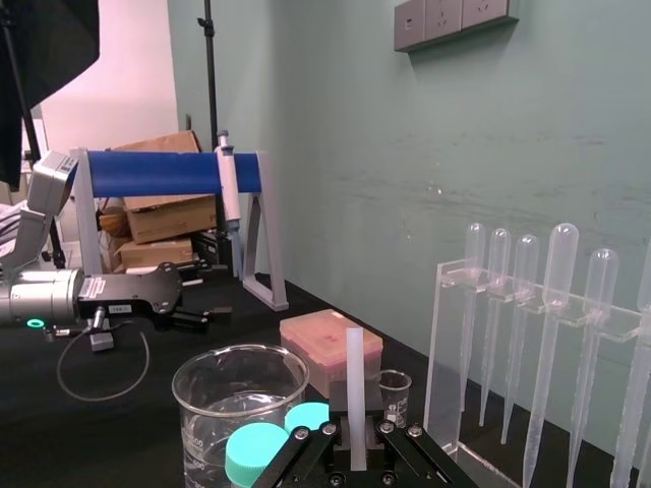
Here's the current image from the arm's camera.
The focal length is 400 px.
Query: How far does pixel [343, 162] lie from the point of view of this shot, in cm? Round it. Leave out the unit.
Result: 112
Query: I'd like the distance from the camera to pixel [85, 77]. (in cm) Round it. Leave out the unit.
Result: 227
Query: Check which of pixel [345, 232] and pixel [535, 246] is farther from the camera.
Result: pixel [345, 232]
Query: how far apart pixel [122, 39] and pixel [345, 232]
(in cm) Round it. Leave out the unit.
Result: 209
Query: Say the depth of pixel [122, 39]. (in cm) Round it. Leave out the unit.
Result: 232
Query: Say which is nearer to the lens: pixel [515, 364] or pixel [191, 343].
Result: pixel [515, 364]
